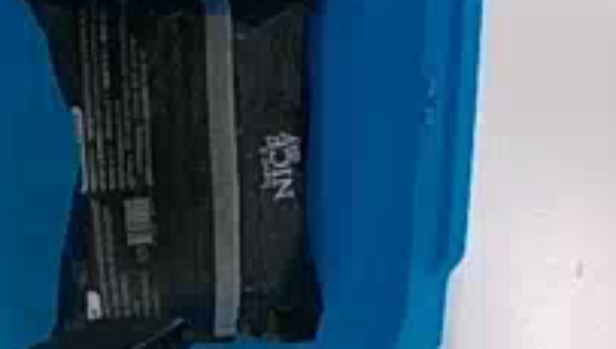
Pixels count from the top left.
How far is the point at (x=280, y=265) from where the picture was taken (mm)? 224 mm.
Looking at this photo, what's the depth of the point at (x=98, y=192) (mm)? 197 mm.
If I'm looking through this camera, how far away is the packet at (x=268, y=98) (mm)? 208 mm.
Camera distance of the point at (x=159, y=47) (mm)? 193 mm.
How far does the point at (x=599, y=68) lie from the point of view of this shot (mm)? 274 mm.
